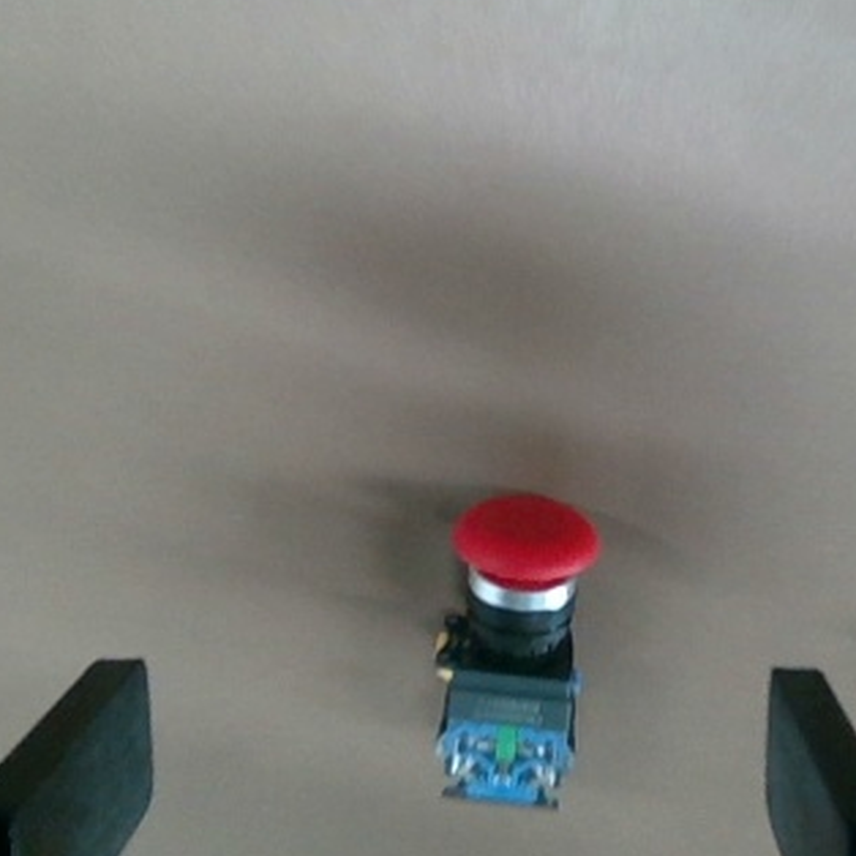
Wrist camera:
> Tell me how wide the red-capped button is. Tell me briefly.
3.8 cm, roughly.
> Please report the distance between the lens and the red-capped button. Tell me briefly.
Its depth is about 27.5 cm.
